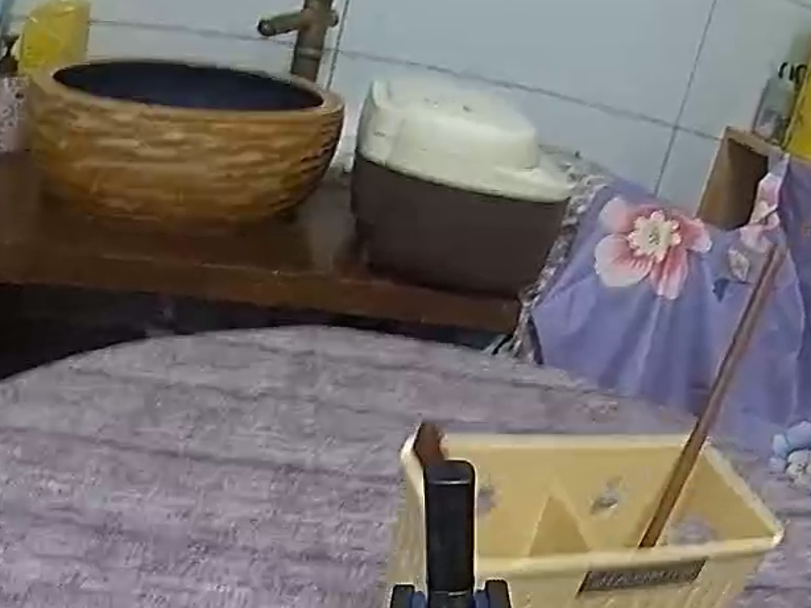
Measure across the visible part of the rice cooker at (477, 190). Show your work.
True span ≈ 22.6 cm
Opposite edges: (353, 163), (566, 210)
Apparent span = √((566 - 353)² + (210 - 163)²) = 218 px
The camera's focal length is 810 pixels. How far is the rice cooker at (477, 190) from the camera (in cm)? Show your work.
Depth = focal length × true span / apparent span = 810 × 22.6 / 218 = 84.0 cm
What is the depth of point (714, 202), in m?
1.364
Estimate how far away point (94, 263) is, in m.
0.747
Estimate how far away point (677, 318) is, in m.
0.890
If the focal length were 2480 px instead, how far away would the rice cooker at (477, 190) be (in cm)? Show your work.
Depth = focal length × true span / apparent span = 2480 × 22.6 / 218 = 257.1 cm
